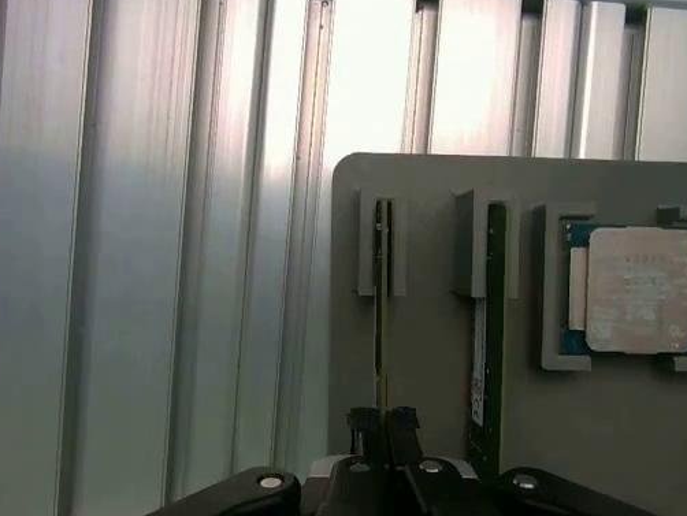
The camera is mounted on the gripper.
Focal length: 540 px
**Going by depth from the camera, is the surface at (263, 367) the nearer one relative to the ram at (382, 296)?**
no

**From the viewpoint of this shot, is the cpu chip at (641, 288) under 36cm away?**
yes

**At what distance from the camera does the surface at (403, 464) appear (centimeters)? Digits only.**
11.3

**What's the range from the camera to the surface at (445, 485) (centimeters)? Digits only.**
9.9

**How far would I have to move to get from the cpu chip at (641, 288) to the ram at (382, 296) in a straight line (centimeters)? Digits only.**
8.8

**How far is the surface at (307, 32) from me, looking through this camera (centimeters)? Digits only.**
20.1

